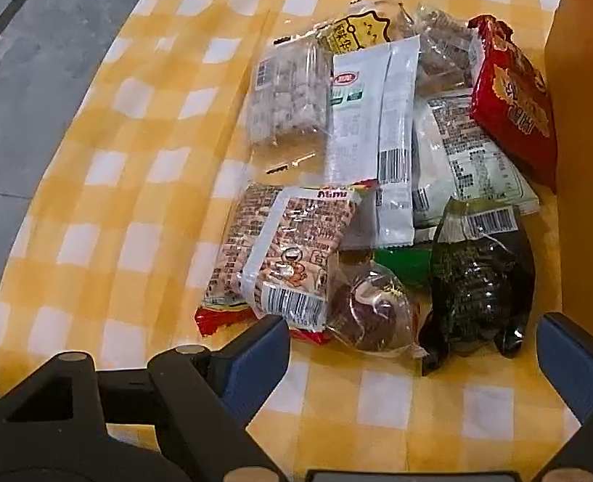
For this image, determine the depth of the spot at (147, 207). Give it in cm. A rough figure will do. ~33 centimeters
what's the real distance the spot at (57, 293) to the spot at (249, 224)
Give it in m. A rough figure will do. ~0.13 meters
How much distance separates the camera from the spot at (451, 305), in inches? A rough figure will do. ~10 inches
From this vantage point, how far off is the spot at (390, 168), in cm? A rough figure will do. ~30 centimeters
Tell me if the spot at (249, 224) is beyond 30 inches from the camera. No
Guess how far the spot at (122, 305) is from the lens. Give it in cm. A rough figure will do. ~30 centimeters
